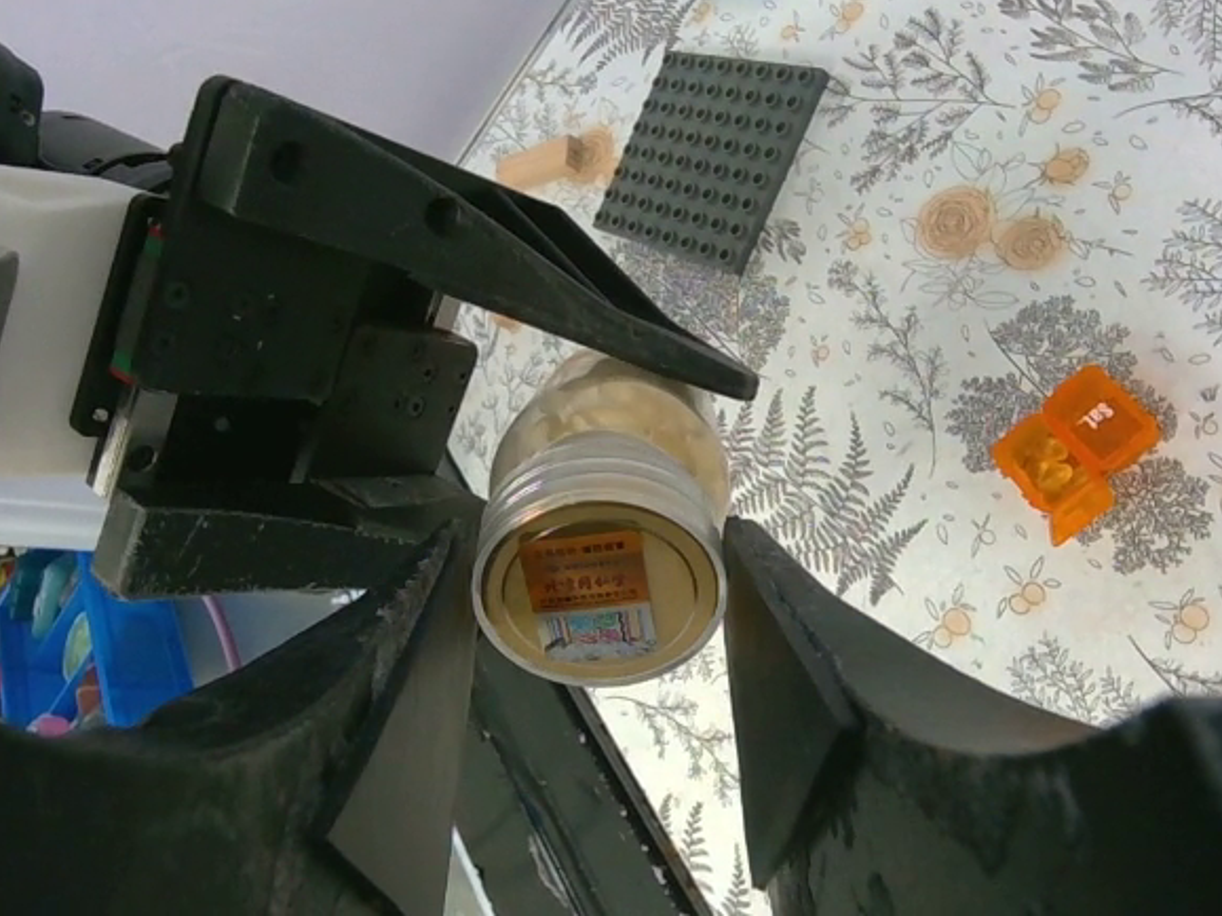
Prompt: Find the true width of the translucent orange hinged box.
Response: Approximately 0.058 meters.

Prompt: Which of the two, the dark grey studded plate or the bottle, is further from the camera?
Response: The dark grey studded plate.

